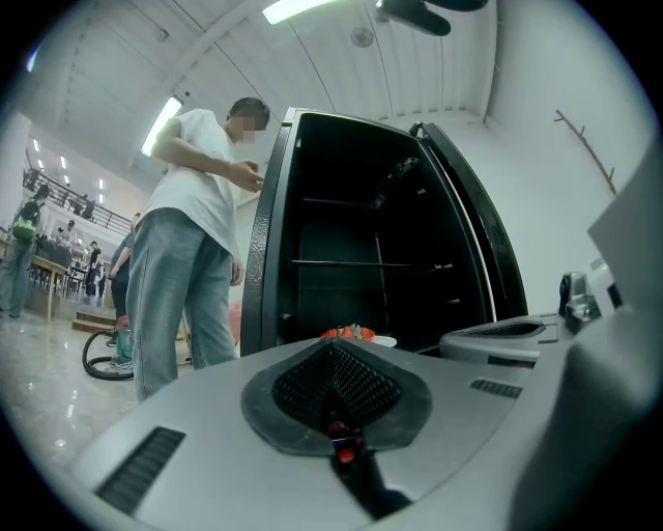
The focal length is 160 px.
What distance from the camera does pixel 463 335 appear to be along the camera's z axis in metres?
0.103

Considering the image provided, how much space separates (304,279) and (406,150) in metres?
0.473

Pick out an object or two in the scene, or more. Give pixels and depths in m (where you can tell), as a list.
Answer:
- plate (384, 341)
- fridge (352, 208): 0.578 m

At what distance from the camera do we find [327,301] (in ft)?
1.471

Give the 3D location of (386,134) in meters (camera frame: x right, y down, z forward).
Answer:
(0.146, -0.327, 0.327)

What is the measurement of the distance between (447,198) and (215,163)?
2.029ft

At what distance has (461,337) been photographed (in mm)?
99

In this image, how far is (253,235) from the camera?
0.159 m

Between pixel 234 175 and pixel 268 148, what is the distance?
2.138 m

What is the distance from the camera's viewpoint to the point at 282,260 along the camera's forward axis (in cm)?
16.8

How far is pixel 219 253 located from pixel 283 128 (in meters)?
0.392

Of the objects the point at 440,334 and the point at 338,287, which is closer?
the point at 440,334

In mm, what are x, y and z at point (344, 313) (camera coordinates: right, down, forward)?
(42, 154, 447)

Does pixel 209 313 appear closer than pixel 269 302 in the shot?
No

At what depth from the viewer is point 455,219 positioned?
0.255m

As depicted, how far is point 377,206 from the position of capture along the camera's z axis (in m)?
0.489

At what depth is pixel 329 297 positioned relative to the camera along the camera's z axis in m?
0.454

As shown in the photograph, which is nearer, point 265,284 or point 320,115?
point 265,284
